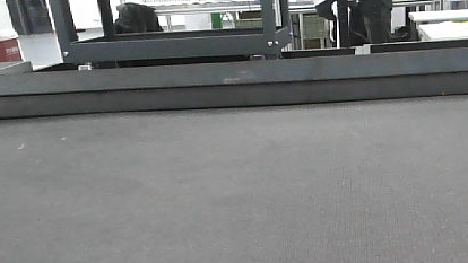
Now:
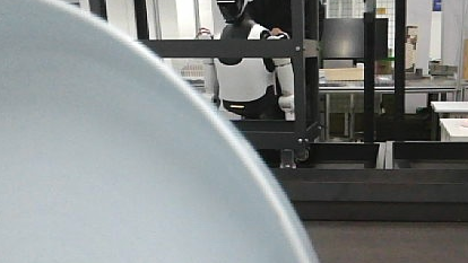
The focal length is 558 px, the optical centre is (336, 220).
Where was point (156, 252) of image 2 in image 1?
out of view
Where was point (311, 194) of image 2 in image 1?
[280, 75]
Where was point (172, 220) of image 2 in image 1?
out of view
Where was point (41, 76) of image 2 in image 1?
out of view
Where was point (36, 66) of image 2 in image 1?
out of view
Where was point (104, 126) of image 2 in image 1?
out of view
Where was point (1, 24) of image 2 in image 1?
out of view
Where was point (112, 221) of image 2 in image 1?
out of view
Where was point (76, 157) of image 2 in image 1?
out of view
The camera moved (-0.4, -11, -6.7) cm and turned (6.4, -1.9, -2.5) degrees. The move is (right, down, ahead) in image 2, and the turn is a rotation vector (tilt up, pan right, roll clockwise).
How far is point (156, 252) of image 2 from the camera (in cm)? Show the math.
Same point in image 1: out of view, so can't triangulate
Depth ≈ 13.7 cm
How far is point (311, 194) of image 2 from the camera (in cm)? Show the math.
Same point in image 1: (280, 75)
Lens distortion: small
With the camera's turn undone = (280, 75) rotated by (-6.4, 1.9, 2.5) degrees = (305, 138)
Shift in y = 138 − 194 = -56 px
Pixels from centre = 138 − 220 = -82 px
Depth = (focal length × move down − pixels from centre × move ahead) ÷ shift = (558 × (-11) − (-82) × (-6.7)) ÷ (-56) = (-6138 − 549.4) ÷ (-56) = -6687.4 ÷ (-56) = 119.4 cm
